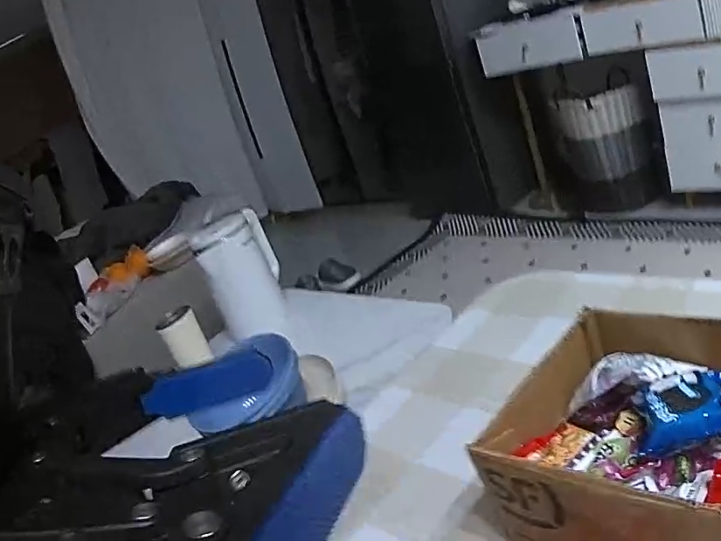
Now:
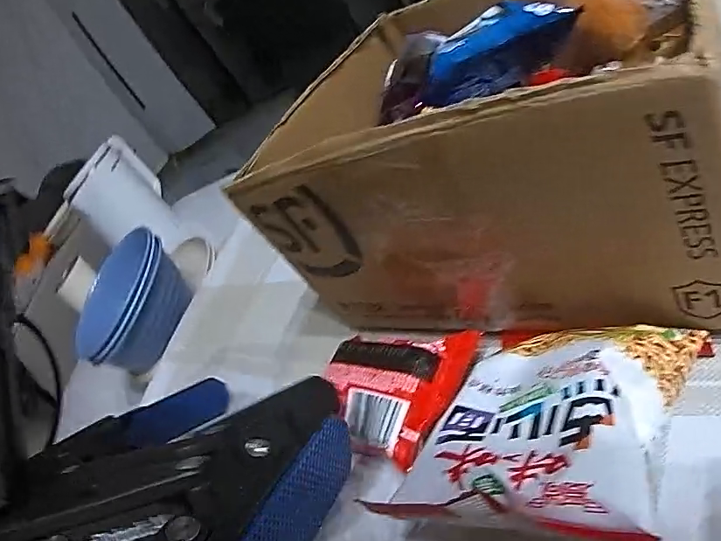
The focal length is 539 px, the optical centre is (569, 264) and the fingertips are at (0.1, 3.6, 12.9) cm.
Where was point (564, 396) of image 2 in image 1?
out of view
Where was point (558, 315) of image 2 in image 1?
out of view
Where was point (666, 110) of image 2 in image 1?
out of view
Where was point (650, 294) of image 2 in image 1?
out of view
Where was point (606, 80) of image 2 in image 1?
out of view
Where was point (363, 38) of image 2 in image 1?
[565, 316]
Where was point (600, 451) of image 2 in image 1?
out of view
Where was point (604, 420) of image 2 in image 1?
out of view
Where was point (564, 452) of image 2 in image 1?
out of view
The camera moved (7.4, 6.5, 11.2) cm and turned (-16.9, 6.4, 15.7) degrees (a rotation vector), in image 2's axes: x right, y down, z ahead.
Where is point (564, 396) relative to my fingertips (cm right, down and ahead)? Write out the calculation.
In image 1: out of view, so can't triangulate
Depth by eye: about 14.4 cm
Right of the camera = (x - centre x) * depth / focal length = (564 - 569) * 14.4 / 539 = -0.1 cm
Down from the camera = (y - centre y) * depth / focal length = (396 - 264) * 14.4 / 539 = 3.5 cm
Offset = (right, down, depth) - fingertips = (-0.1, 3.5, 14.4) - (0.1, 3.6, 12.9) = (-0.2, -0.1, 1.5) cm
Would the fingertips close on that exact spot? maybe
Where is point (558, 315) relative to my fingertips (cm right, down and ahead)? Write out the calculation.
In image 1: out of view, so can't triangulate
Depth by eye: about 19.7 cm
Right of the camera = (x - centre x) * depth / focal length = (558 - 569) * 19.7 / 539 = -0.4 cm
Down from the camera = (y - centre y) * depth / focal length = (315 - 264) * 19.7 / 539 = 1.9 cm
Offset = (right, down, depth) - fingertips = (-0.4, 1.9, 19.7) - (0.1, 3.6, 12.9) = (-0.5, -1.7, 6.8) cm
Would the fingertips close on that exact spot? no
